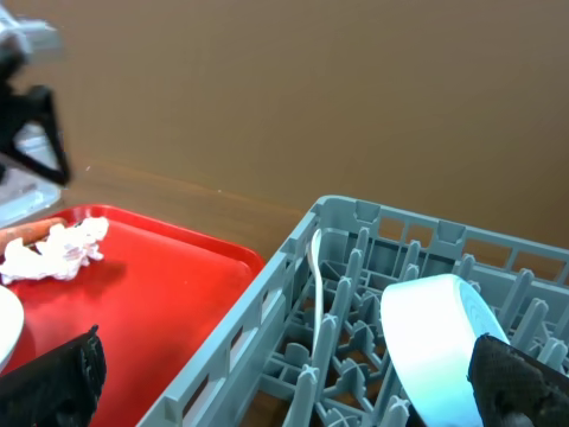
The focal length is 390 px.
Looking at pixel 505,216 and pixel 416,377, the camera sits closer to pixel 416,377.
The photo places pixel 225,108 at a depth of twenty-five inches.
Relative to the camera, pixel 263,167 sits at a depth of twenty-five inches.
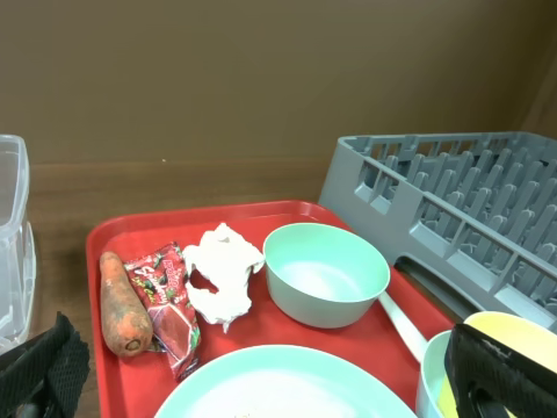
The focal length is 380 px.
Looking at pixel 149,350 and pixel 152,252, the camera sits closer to pixel 149,350.
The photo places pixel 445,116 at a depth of thirty-two inches.
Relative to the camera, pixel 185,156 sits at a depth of twenty-four inches.
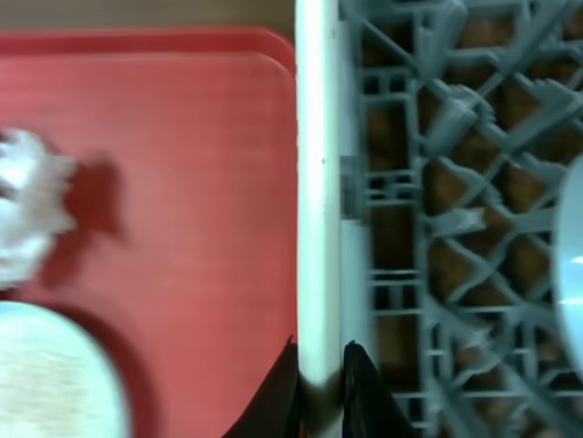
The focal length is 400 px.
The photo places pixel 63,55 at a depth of thirteen inches.
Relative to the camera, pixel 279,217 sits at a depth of eleven inches.
